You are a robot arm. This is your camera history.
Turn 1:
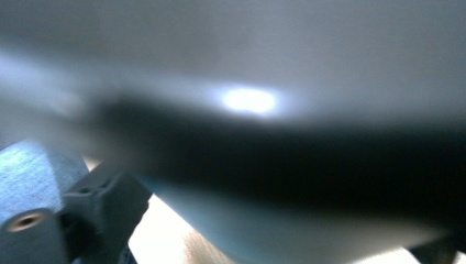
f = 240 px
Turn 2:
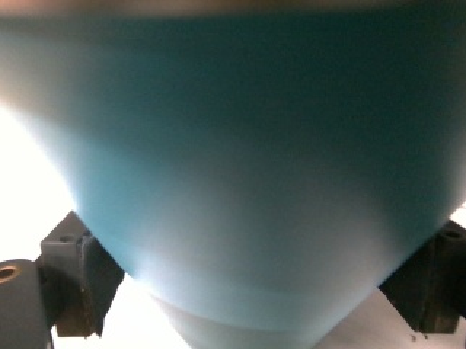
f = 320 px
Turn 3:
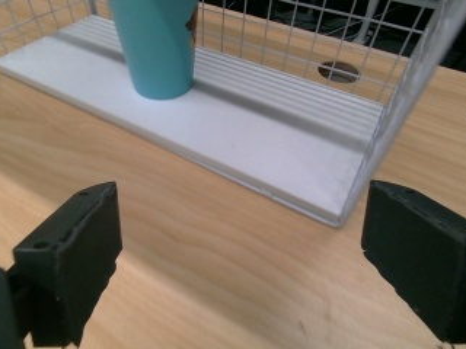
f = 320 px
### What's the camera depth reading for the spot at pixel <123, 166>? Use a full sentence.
The distance between the lens and the spot at pixel <123, 166> is 25.9cm.

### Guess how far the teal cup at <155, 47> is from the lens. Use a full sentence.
Relative to the camera, the teal cup at <155, 47> sits at a depth of 27.5cm.

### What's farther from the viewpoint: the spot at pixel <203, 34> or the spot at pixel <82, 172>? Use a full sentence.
Between the spot at pixel <203, 34> and the spot at pixel <82, 172>, the one lying at greater depth is the spot at pixel <203, 34>.

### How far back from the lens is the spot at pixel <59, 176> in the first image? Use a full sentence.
Seen from the camera, the spot at pixel <59, 176> in the first image lies at a depth of 26.6cm.

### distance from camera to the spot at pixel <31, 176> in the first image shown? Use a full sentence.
As far as I can tell, the spot at pixel <31, 176> in the first image shown is 26.2cm from the camera.

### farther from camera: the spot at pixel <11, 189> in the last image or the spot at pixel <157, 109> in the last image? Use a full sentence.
Out of the spot at pixel <11, 189> in the last image and the spot at pixel <157, 109> in the last image, the one further from the camera is the spot at pixel <157, 109> in the last image.

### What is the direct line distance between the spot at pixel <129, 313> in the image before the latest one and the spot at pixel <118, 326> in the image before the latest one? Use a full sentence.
The spot at pixel <129, 313> in the image before the latest one and the spot at pixel <118, 326> in the image before the latest one are 0.6cm apart.

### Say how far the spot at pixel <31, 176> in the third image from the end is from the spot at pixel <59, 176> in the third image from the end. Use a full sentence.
A string stretched from the spot at pixel <31, 176> in the third image from the end to the spot at pixel <59, 176> in the third image from the end would measure 2.9cm.

